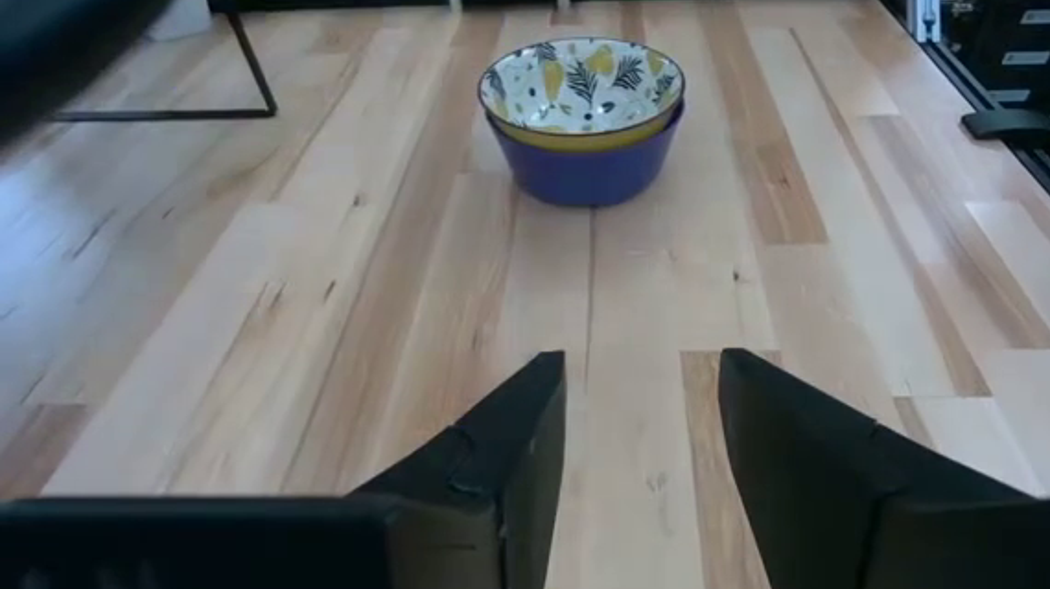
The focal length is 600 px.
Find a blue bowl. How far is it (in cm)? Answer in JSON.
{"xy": [599, 177], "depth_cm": 33.4}
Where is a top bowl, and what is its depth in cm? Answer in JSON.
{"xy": [579, 94], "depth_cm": 40.1}
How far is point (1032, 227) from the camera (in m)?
0.34
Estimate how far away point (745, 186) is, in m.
0.37
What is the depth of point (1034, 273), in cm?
30.9
